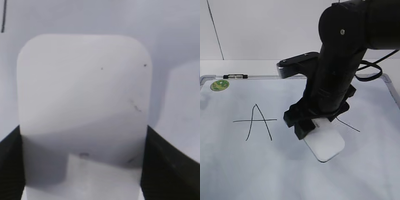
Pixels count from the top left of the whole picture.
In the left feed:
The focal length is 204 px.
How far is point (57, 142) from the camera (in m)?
0.10
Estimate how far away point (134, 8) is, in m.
0.18
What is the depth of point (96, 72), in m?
0.09
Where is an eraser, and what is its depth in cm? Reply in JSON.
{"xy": [83, 92], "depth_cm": 9.5}
